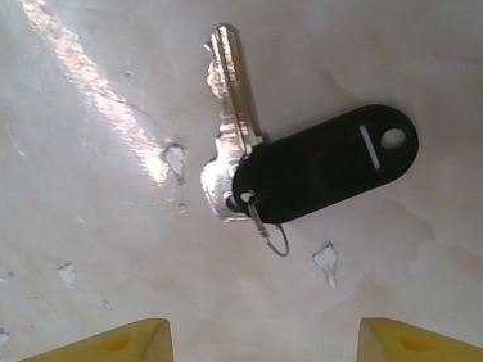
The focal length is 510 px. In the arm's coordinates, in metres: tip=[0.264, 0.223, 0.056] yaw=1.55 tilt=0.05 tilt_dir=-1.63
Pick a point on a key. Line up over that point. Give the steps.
Key: pixel (231, 114)
Going straight down, the gripper lands at: (272, 208)
Offset right in the picture ≈ -0.011 m
Offset up in the picture ≈ 0.027 m
Picture right, in the arm's axes = (cos(yaw), sin(yaw)) = (cos(1.55), sin(1.55)) = (0.021, 1.000)
Picture up, in the arm's axes = (-sin(yaw), cos(yaw)) = (-1.000, 0.021)
Move = offset right × picture right + offset up × picture up = -0.011 × (0.021, 1.000) + 0.027 × (-1.000, 0.021) = (-0.027, -0.010) m
Goal = tip + move = (0.264, 0.223) + (-0.027, -0.010) = (0.237, 0.213) m
Distance to move = √((-0.027)² + (-0.010)²) = 0.029 m
Lined up before moving (within 0.02 m)? 0.029 ≥ 0.02, so no
